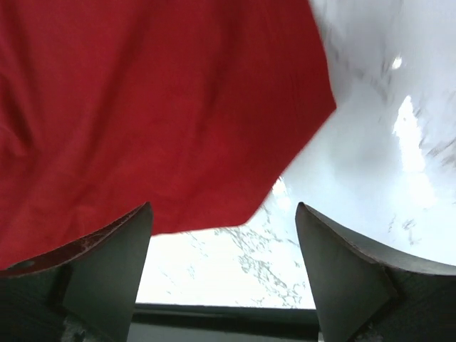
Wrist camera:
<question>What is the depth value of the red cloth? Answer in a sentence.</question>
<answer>The red cloth appears at a camera distance of 0.188 m.</answer>
